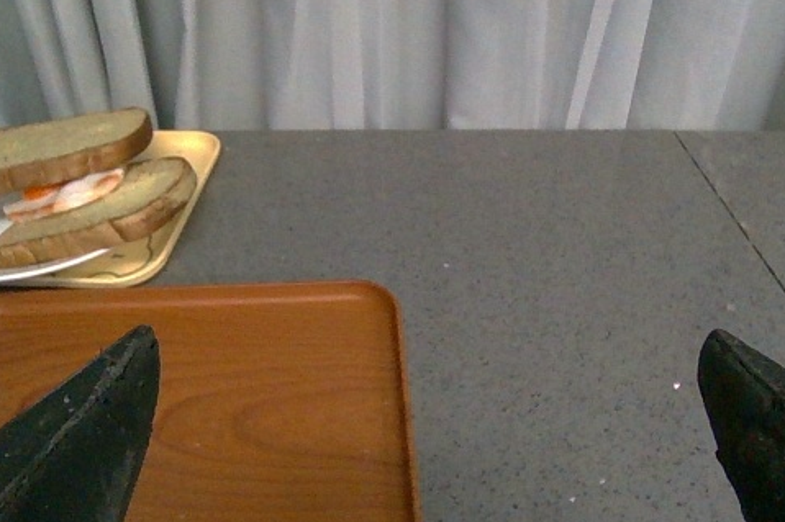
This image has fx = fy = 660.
1. Give me the side offset to the wood-grain tray at pixel (279, 478), measured from the fingertips. (Unit: mm)
60 mm left, approximately.
2. how far is the wood-grain tray at pixel (279, 478) in front of gripper along the direction its pointing
(Unit: mm)
151 mm from the fingertips.
3. Please report the up or down distance, in the wrist camera image, between the gripper's pointing line and the wood-grain tray at pixel (279, 478). (Unit: mm)
It's 234 mm down.
